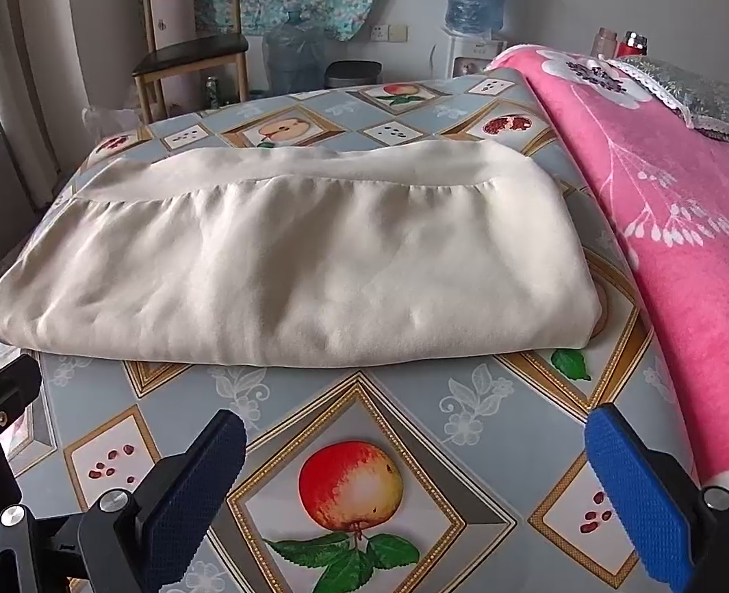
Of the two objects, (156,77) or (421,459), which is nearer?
(421,459)

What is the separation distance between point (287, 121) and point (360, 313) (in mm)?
393

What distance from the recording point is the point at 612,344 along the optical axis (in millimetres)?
253

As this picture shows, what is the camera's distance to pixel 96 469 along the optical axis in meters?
0.21

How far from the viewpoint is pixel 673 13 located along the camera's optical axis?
1374 millimetres

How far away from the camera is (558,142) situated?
0.44 m

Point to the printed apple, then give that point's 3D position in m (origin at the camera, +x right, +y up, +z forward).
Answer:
[350,485], at (-0.009, -0.103, 0.215)

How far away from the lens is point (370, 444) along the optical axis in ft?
0.76

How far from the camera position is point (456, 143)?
413mm

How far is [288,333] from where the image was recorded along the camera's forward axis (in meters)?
0.25

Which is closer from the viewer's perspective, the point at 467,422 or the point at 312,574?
the point at 312,574

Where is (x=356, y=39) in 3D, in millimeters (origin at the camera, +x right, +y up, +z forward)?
(-68, 1190, 1698)

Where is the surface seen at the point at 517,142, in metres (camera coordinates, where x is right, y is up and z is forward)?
(0.175, 0.181, 0.446)

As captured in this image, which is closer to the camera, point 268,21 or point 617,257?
point 617,257

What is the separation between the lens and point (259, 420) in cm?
24.4

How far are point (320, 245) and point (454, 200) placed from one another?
0.13m

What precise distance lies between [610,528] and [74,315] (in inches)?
15.28

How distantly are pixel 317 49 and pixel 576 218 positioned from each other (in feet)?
5.48
